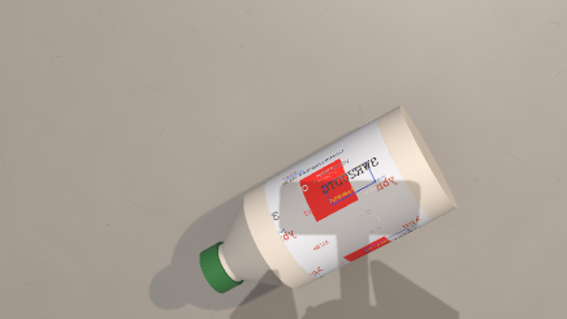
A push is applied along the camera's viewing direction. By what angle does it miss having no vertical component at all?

74°

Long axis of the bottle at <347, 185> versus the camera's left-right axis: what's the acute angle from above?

32°

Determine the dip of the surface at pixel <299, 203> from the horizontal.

31°

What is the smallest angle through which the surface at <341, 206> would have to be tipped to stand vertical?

80°

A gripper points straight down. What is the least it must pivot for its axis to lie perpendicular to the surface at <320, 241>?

11°

